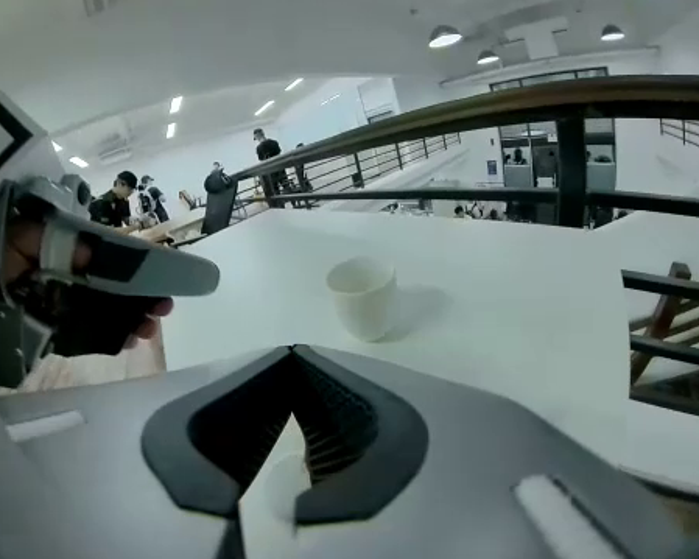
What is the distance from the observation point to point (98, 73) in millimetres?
868

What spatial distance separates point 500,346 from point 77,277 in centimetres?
34.1

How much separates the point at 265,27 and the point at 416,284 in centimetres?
330.8

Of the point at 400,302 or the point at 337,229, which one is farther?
the point at 337,229

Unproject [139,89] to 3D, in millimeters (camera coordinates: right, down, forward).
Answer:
(-2020, -1843, 1254)

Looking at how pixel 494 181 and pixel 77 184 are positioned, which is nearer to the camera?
pixel 77 184

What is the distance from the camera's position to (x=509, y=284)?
31.2 centimetres

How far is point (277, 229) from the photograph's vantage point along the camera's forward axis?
2.501ft

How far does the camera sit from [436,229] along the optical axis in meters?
0.500

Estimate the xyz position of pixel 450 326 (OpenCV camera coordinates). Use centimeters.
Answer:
(11.9, 5.6, 28.1)

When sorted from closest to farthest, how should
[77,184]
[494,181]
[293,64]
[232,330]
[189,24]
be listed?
[77,184]
[232,330]
[189,24]
[293,64]
[494,181]

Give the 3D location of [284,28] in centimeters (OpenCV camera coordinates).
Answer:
(-62.3, -299.5, 179.7)

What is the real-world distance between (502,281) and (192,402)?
369 millimetres

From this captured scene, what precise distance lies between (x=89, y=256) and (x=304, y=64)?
3.605 m

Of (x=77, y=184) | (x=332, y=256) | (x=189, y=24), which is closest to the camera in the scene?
(x=77, y=184)

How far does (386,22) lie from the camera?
2488 millimetres

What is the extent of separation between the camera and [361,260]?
29.8 centimetres

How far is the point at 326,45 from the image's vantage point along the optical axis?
228.1 cm

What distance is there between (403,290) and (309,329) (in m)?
0.147

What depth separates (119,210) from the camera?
54.65 inches

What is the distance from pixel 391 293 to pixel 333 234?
37.2 centimetres

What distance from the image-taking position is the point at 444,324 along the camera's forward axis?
28.5cm

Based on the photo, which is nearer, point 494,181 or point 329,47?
point 329,47
